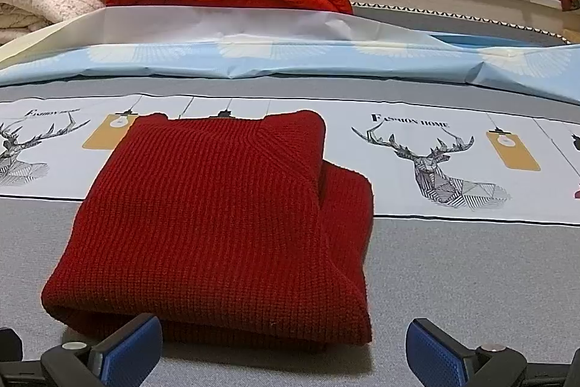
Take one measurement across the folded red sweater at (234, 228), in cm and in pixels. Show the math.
Physical size ≈ 27.6 cm
Edges: (72, 226), (371, 230)
Size in pixels = √((371 - 72)² + (230 - 226)²) = 299 px
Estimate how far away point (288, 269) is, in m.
0.31
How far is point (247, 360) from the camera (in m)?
0.33
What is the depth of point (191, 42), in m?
0.93
